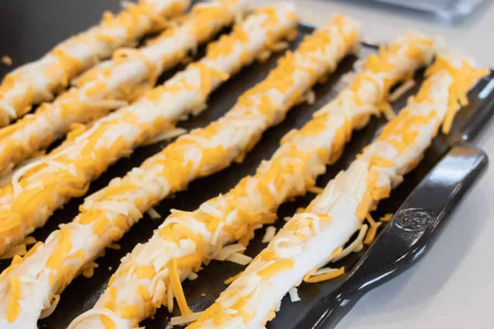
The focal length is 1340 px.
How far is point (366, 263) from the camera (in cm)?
61.8
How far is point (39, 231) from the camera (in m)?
0.66
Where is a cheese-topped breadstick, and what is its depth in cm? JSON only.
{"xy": [79, 163], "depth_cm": 68.0}
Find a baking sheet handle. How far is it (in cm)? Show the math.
Position in the image: (416, 221)
Edges: (342, 305), (477, 149)
Size in pixels = sqrt((477 - 342)^2 + (305 - 149)^2) = 206 px
Real size: about 9.9 cm
Depth = focal length * real size / size in pixels = 1340 * 9.9 / 206 = 64.4 cm
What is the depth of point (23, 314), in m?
0.58
